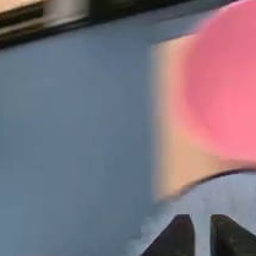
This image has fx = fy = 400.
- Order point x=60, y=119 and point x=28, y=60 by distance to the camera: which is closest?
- point x=60, y=119
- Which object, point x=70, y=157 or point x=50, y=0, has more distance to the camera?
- point x=50, y=0
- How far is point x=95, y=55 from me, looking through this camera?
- 70.9cm
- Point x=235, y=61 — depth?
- 33.7cm
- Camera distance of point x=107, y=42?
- 71.8cm
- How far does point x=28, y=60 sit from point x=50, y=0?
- 11.7cm
